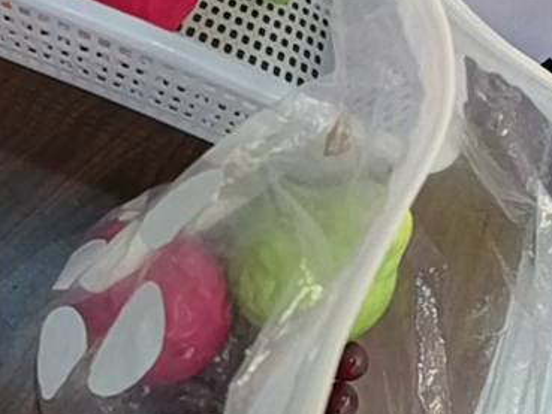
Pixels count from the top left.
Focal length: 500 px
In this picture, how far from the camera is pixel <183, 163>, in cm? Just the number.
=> 29.1
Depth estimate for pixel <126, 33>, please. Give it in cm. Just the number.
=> 18.1
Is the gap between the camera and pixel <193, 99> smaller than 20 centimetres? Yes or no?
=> No.
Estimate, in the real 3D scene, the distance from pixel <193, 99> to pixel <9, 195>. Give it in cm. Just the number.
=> 10.8
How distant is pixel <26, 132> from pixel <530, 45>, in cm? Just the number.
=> 59.3
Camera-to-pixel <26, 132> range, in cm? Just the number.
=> 25.4
